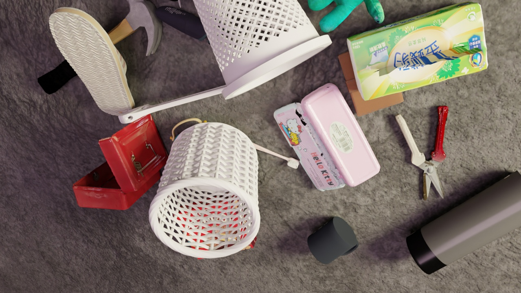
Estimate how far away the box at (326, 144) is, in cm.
71.8
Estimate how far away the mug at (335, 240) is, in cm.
80.5
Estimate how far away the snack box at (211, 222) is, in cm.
87.8
